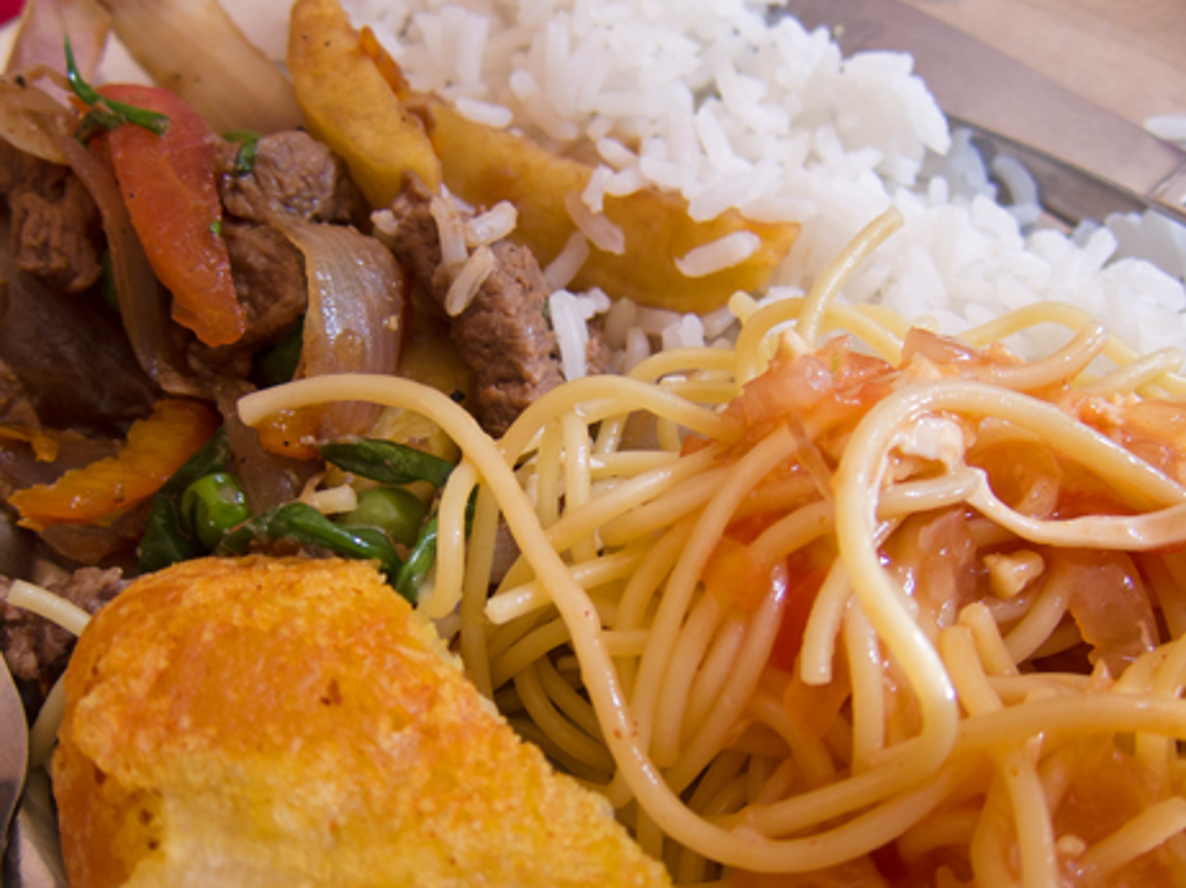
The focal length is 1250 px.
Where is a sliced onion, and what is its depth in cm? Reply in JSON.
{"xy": [134, 281], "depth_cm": 17.2}
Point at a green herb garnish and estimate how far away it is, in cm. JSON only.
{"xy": [388, 463], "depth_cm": 16.1}
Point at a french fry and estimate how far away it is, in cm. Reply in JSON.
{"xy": [632, 214], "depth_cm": 18.9}
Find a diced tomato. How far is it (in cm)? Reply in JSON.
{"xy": [178, 211], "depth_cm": 16.7}
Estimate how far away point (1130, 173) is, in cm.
20.8
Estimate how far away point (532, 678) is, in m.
0.16
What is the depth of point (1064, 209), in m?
0.21
